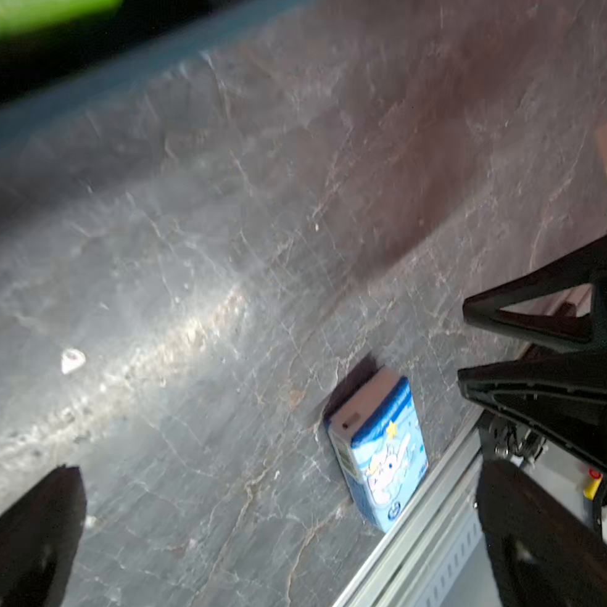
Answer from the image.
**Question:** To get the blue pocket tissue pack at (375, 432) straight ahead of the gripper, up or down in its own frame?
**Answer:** Down

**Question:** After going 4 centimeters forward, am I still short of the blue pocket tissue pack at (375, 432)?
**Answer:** Yes

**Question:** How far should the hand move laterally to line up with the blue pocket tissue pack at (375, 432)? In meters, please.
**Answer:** Right by 0.051 meters

